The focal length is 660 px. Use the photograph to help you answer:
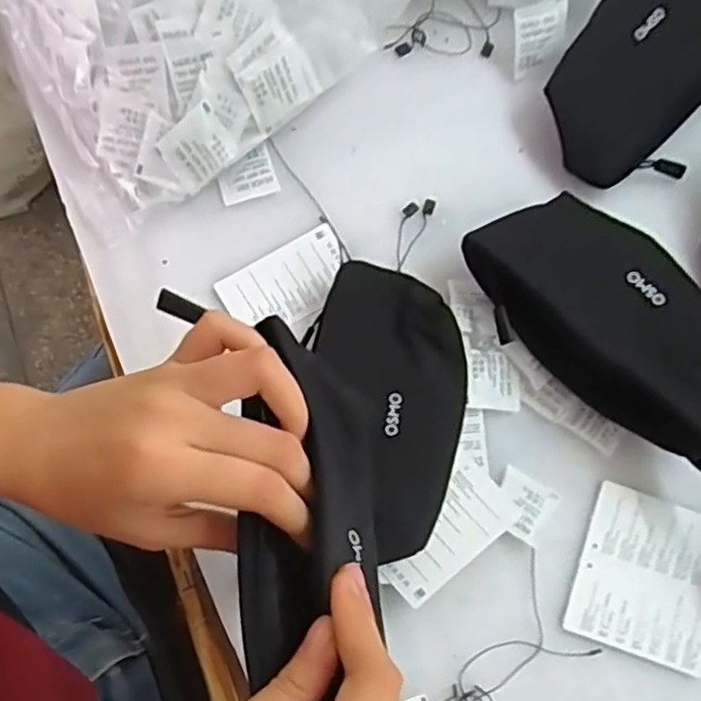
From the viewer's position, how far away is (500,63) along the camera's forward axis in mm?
557

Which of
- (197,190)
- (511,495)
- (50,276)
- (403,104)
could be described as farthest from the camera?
(50,276)

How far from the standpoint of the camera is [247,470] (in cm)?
23.1

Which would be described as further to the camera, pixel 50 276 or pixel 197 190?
pixel 50 276

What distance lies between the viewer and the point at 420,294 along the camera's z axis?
424 mm

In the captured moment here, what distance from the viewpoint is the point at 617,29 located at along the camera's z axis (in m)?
0.536

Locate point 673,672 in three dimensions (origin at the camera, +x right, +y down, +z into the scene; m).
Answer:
(0.199, 0.203, 0.410)

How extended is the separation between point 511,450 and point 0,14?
467 millimetres

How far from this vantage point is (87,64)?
1.487 feet

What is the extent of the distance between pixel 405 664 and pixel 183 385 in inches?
9.76

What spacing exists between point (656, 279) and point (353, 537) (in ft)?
0.901

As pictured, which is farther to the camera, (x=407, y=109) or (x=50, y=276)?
(x=50, y=276)

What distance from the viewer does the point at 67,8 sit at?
17.79 inches

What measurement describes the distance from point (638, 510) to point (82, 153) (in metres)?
0.443

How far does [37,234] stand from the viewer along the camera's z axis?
4.131 feet

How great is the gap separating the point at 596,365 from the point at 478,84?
23.4 cm

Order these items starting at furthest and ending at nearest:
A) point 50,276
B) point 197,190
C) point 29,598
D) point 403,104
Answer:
1. point 50,276
2. point 403,104
3. point 197,190
4. point 29,598

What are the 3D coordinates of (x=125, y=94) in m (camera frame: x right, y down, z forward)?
(-0.150, -0.160, 0.452)

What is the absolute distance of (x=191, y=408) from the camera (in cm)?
23.7

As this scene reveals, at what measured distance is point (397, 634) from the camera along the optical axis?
39.0 cm

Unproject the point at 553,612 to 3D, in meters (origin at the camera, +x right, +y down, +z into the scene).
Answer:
(0.126, 0.167, 0.410)

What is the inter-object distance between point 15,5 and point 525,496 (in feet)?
1.558

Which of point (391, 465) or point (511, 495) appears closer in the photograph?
point (391, 465)
